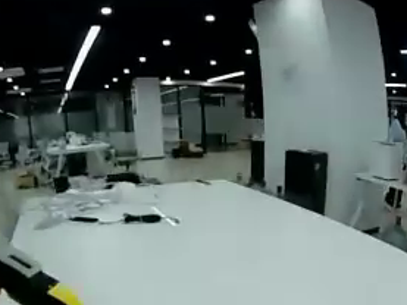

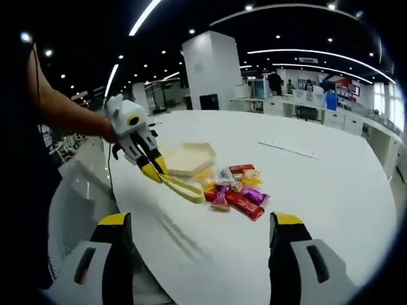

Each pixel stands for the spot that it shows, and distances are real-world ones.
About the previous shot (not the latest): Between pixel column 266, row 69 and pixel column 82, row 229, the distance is 9.7ft.
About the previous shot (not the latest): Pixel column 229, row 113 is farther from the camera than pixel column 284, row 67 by 8.9ft.
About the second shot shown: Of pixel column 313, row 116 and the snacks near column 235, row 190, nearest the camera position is the snacks near column 235, row 190.
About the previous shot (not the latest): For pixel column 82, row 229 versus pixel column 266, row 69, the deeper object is pixel column 266, row 69.
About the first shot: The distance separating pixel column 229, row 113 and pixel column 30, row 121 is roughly 12.2ft.
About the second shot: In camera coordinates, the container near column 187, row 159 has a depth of 1.7ft.
